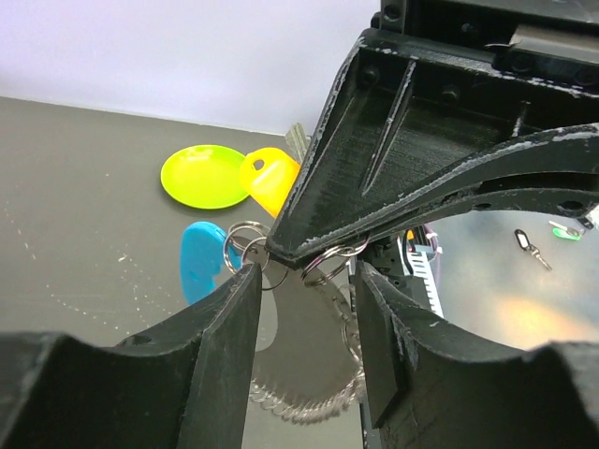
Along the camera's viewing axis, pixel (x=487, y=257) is 59 centimetres out.
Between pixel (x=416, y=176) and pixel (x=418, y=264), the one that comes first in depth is pixel (x=416, y=176).
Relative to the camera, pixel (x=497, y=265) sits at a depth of 59 centimetres.
